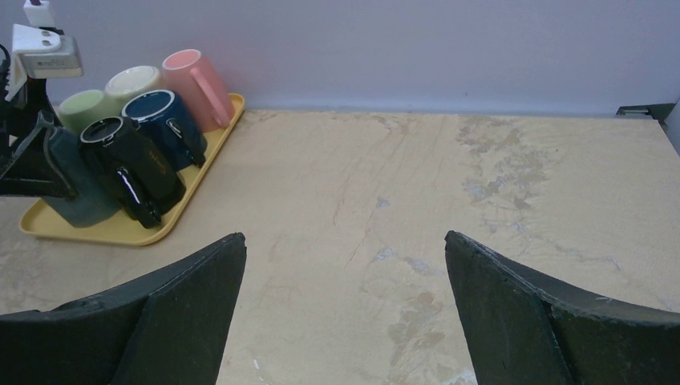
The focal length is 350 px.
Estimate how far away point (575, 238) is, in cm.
35.0
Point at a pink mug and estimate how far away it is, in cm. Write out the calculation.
Location: (190, 74)
Endpoints: (174, 53), (224, 127)
Size in the image = √((224 - 174)² + (127 - 53)²) = 89 px
Real size ≈ 12.4 cm
Distance = focal length × real size / size in the image = 350 × 12.4 / 89 = 48.8 cm
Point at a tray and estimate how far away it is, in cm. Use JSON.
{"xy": [119, 230], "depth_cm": 43.2}
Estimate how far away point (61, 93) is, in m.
0.70
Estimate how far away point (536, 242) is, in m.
0.35
